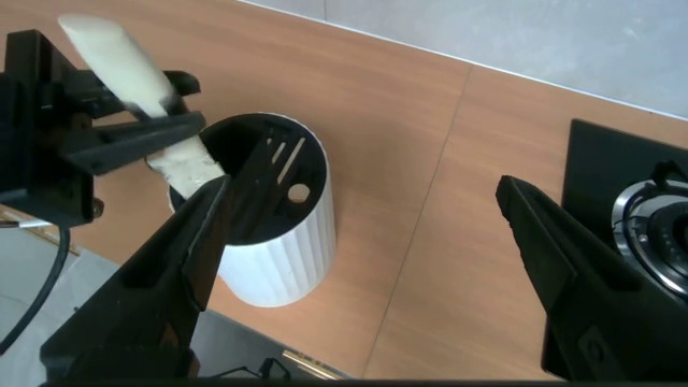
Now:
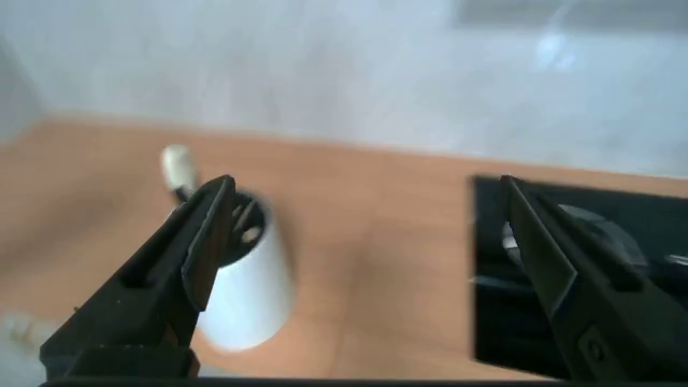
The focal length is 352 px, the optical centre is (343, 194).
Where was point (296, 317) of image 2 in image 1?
[333, 276]
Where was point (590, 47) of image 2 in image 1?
out of view
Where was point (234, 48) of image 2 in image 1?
out of view
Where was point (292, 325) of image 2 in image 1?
[329, 285]
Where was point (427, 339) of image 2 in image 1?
[491, 334]
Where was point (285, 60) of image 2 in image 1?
out of view
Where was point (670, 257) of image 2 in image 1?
out of view
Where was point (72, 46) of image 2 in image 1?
out of view
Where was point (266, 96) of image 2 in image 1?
out of view
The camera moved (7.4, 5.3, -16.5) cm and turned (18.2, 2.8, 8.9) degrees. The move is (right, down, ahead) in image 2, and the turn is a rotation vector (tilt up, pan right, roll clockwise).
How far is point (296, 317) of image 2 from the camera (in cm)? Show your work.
In image 1: (333, 276)
Lens distortion: small
With the camera's turn undone = (333, 276) rotated by (-18.2, -2.8, -8.9) degrees = (337, 410)
Parallax in y = 410 - 317 = 93 px
Pixels from centre = 410 - 194 = 216 px
Depth = (focal length * move down - pixels from centre * move ahead) / parallax = (352 * 5.3 - 216 * (-16.5)) / 93 = (1865.6 - (-3564)) / 93 = 5429.6 / 93 = 58.4 cm
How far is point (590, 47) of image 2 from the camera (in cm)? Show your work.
In image 1: out of view, so can't triangulate
Depth: about 60.3 cm
